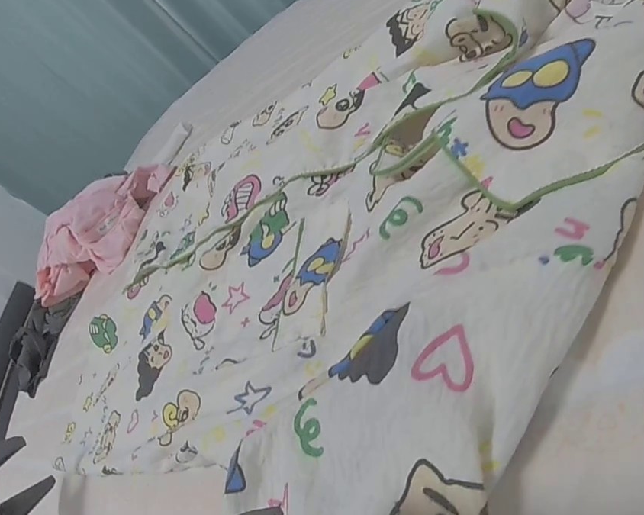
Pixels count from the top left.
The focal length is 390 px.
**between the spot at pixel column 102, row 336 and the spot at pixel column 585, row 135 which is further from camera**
The spot at pixel column 102, row 336.

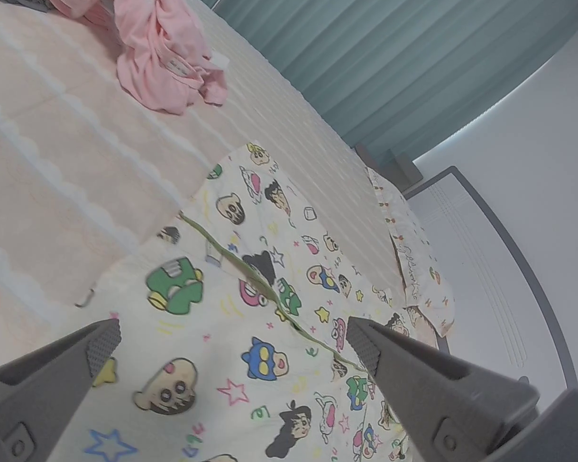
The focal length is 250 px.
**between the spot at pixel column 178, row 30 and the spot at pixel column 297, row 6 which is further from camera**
The spot at pixel column 297, row 6.

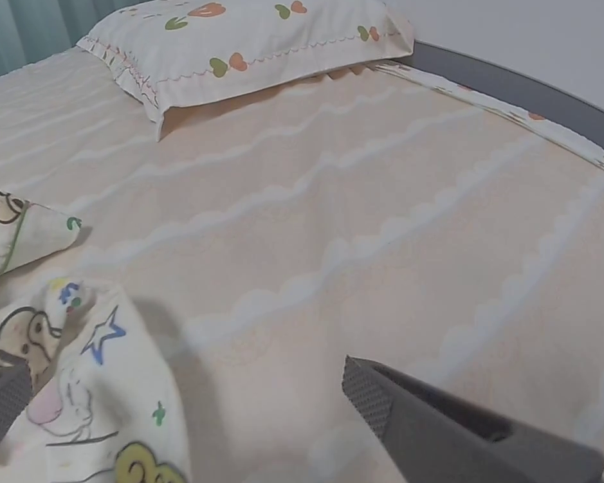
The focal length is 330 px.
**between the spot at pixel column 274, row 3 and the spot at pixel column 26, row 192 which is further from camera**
The spot at pixel column 274, row 3.

